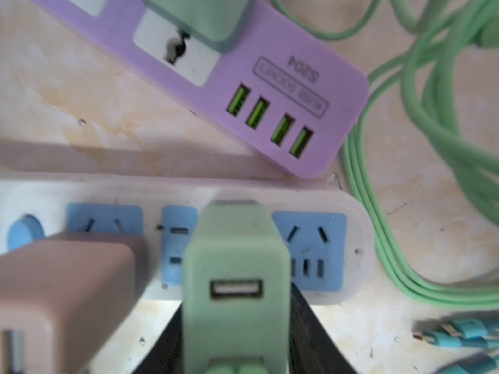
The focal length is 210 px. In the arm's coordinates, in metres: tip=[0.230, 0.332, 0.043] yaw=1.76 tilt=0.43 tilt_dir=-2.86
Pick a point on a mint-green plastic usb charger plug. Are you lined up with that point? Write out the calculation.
Mint-green plastic usb charger plug: pixel (236, 261)
Spot straight below the gripper: (241, 264)
Error right in the image: about 0.001 m
Error up in the image: about 0.033 m
Image right, in the arm's axes = (cos(yaw), sin(yaw)) = (cos(1.76), sin(1.76)) = (-0.188, 0.982)
Image up, in the arm's axes = (-sin(yaw), cos(yaw)) = (-0.982, -0.188)
Move = error right * image right + error up * image up = 0.001 * (-0.188, 0.982) + 0.033 * (-0.982, -0.188) = (-0.033, -0.005) m
Target = tip + move = (0.230, 0.332) + (-0.033, -0.005) = (0.197, 0.327) m
Length of the move = sqrt((-0.033)^2 + (-0.005)^2) = 0.033 m
Lined up (within 0.02 m)? 0.033 >= 0.02, so no
